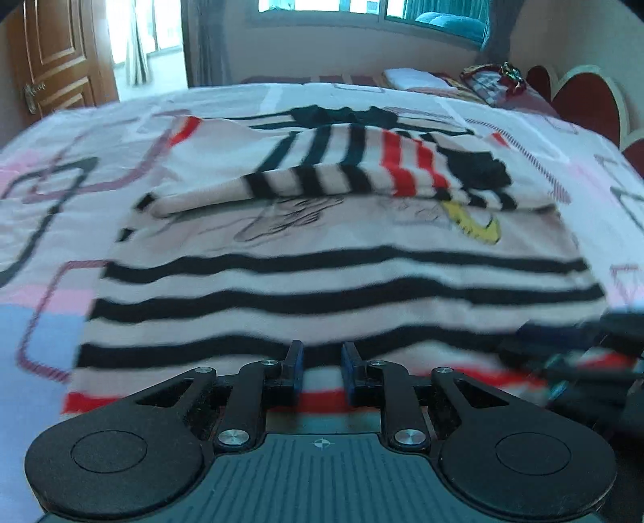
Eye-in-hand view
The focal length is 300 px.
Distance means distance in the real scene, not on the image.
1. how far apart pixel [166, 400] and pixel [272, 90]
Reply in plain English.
A string stretched from pixel [166, 400] to pixel [272, 90] would measure 57.8 centimeters.
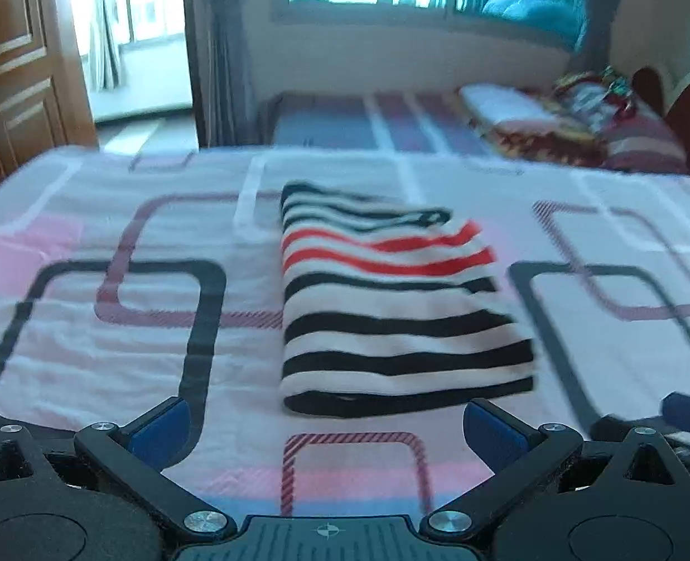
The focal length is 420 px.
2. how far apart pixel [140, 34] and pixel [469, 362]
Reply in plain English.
A string stretched from pixel [140, 34] to pixel [469, 362] would measure 378.5 centimeters.
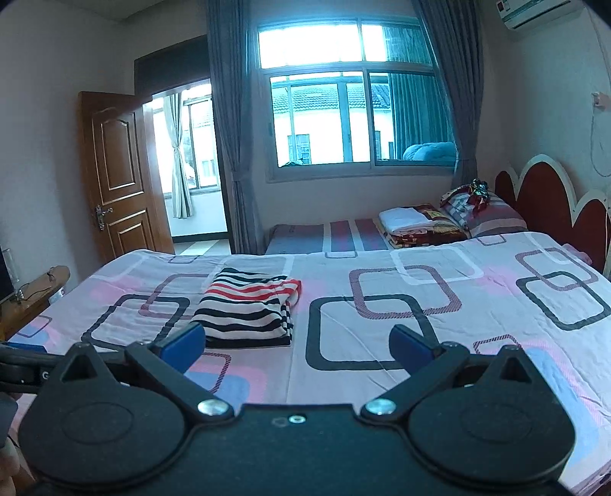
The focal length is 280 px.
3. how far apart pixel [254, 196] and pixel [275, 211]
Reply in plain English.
A string stretched from pixel [254, 196] to pixel [275, 211] would measure 21.7 centimeters.
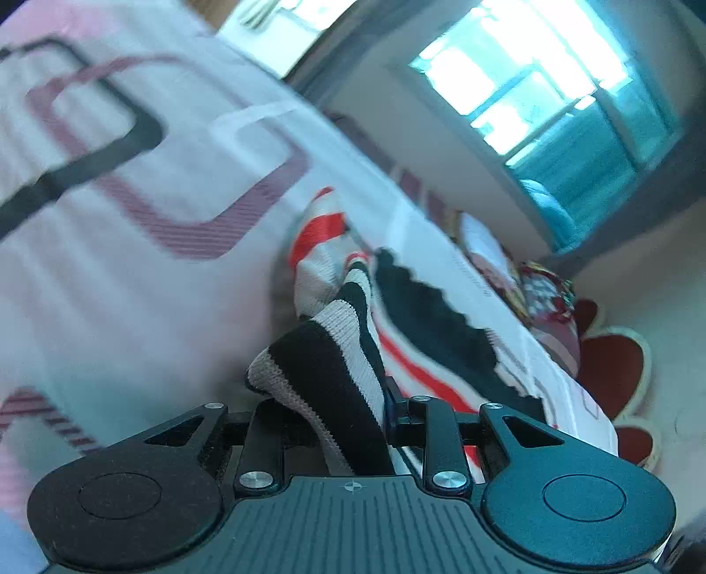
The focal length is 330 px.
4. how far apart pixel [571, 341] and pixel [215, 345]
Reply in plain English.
A string stretched from pixel [571, 341] to pixel [215, 345] would measure 182.0 centimeters.
